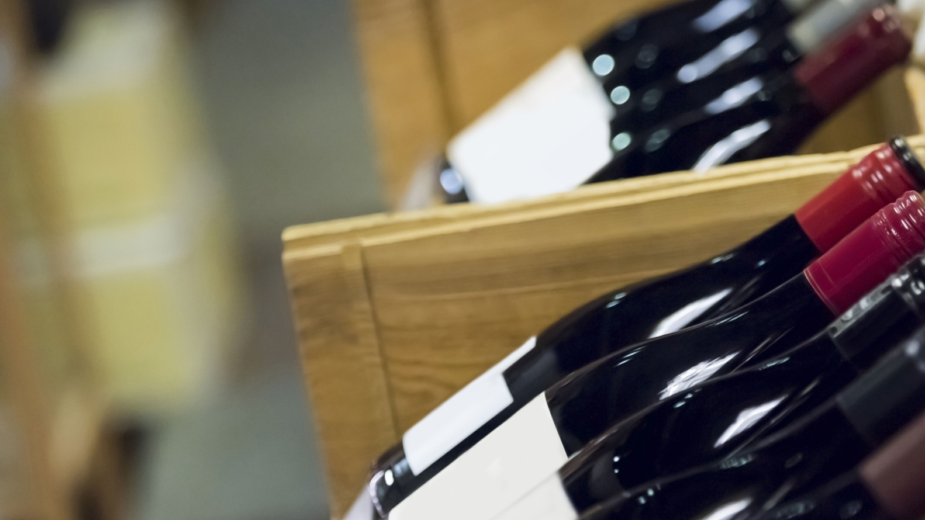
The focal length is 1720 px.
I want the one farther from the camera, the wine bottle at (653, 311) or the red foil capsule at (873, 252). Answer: wine bottle
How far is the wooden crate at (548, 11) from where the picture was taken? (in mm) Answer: 1048
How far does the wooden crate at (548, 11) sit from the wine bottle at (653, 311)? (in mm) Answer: 324
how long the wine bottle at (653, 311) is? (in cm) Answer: 27.5
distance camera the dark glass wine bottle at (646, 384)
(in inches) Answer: 28.9
